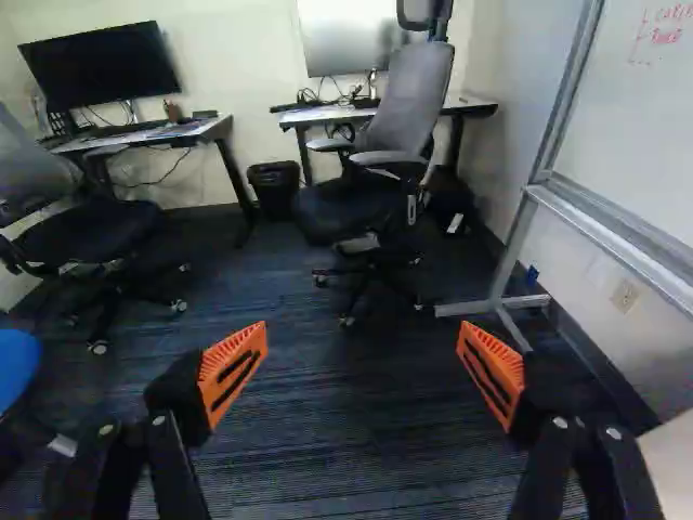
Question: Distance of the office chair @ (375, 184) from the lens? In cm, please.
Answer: 118.1cm.

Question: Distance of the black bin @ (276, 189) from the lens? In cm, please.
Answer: 192.2cm.

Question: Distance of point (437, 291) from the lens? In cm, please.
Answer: 139.2cm.

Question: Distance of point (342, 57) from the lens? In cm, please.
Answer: 152.5cm.

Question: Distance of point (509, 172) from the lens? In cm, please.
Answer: 143.4cm.

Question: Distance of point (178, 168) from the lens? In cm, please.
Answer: 201.5cm.

